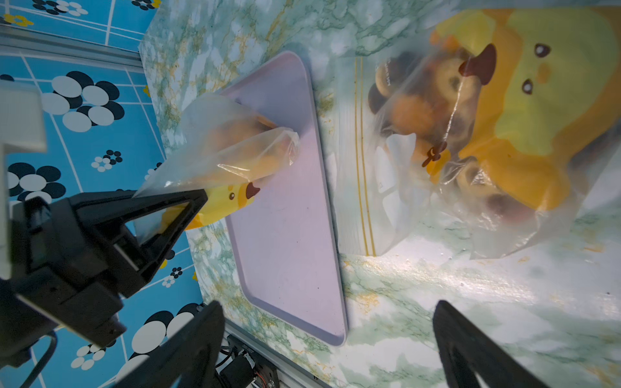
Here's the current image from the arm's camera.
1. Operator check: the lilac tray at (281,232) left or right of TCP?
It's left for the lilac tray at (281,232).
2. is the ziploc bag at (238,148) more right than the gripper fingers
No.
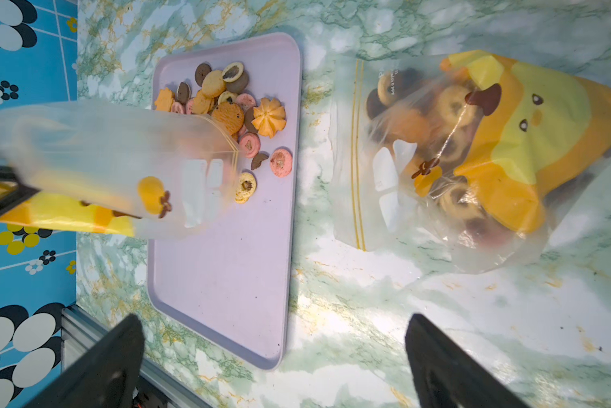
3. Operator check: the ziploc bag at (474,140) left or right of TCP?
It's right for the ziploc bag at (474,140).
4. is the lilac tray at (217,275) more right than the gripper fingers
No.
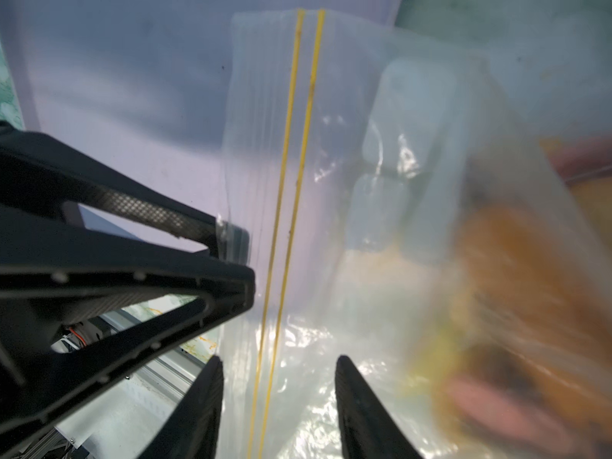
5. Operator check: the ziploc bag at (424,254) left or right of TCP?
It's right for the ziploc bag at (424,254).
